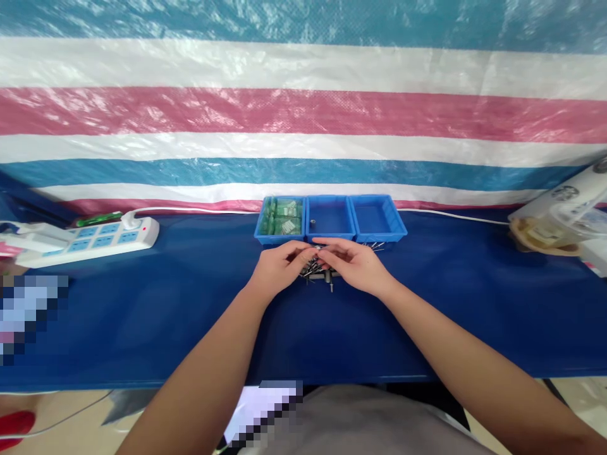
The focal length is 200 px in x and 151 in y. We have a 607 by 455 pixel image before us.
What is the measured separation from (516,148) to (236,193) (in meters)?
0.539

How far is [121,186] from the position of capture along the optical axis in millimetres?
459

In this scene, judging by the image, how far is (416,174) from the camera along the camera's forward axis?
0.397 meters

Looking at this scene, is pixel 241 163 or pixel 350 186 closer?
pixel 241 163

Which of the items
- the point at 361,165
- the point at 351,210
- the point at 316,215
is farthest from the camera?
the point at 316,215

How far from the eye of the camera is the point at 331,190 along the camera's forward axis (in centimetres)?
45.6

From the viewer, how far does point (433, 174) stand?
1.289ft

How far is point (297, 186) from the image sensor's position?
454 millimetres

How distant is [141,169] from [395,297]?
0.522 m

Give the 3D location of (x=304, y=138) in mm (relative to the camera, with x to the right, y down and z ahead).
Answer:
(2, -206, 345)

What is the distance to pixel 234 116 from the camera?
311 mm

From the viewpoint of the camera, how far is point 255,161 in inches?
15.21

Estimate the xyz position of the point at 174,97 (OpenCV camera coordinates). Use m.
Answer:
(-0.178, -0.241, 0.288)

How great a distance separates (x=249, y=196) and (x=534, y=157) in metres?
0.556

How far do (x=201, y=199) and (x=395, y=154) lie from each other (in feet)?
1.400

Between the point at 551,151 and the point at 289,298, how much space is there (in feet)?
1.858

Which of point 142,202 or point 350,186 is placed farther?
point 142,202

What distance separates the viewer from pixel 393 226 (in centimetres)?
42.2

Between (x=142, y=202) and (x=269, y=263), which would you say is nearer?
(x=269, y=263)

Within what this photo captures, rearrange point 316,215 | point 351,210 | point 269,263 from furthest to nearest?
point 316,215
point 351,210
point 269,263

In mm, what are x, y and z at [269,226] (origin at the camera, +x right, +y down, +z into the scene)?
(-70, -4, 423)

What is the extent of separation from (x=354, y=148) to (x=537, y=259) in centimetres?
49.6

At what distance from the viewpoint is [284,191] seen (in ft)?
1.514
